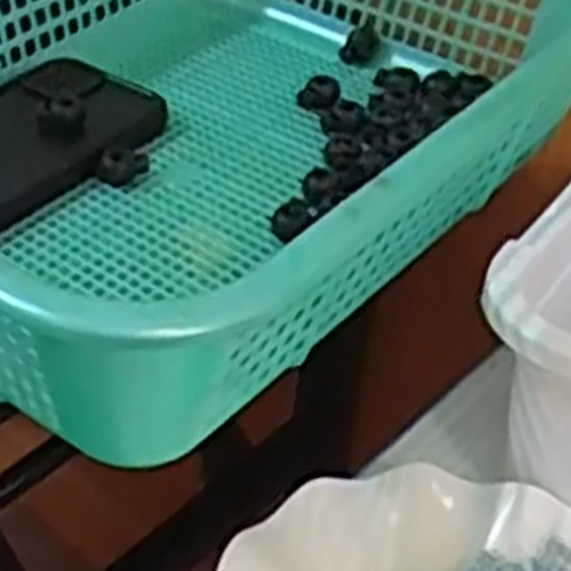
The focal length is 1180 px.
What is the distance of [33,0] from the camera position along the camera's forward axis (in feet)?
2.01

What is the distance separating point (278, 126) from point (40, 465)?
21.8 cm

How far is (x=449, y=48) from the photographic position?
0.66 meters

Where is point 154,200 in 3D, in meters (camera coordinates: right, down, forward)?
(-0.060, -0.039, 0.540)

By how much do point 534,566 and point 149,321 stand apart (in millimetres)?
242

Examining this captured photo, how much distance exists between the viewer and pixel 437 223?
509 mm

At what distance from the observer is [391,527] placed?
517mm

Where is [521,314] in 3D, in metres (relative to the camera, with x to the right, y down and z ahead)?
(0.091, 0.012, 0.473)

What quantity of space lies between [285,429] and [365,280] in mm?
287

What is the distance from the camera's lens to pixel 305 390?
740mm

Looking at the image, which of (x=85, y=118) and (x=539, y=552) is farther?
(x=85, y=118)

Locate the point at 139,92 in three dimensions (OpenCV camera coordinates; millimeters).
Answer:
(-74, -97, 595)

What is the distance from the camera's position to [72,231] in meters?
0.51

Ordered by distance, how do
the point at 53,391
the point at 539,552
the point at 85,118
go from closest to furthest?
the point at 53,391, the point at 539,552, the point at 85,118

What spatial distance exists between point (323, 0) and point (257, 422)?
0.25 metres

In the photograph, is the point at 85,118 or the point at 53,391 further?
the point at 85,118

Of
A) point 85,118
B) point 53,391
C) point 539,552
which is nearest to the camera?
point 53,391

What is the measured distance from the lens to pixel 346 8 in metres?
0.68

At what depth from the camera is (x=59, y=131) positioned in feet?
1.83

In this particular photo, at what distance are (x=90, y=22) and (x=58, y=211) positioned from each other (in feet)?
0.55

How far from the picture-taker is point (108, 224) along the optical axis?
520mm

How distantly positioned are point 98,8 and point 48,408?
1.024 feet
